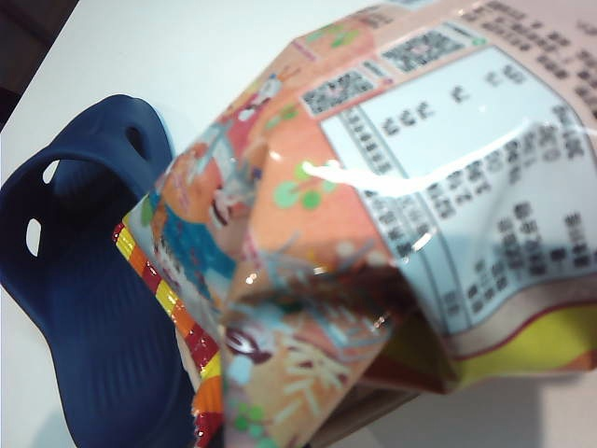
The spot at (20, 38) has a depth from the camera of 246.3 centimetres.
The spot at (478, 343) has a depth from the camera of 7.0 centimetres.
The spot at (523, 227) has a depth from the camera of 6.6 centimetres.
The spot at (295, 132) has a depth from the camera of 7.1 centimetres.
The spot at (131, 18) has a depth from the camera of 46.1 centimetres.
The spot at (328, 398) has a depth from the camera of 6.8 centimetres.
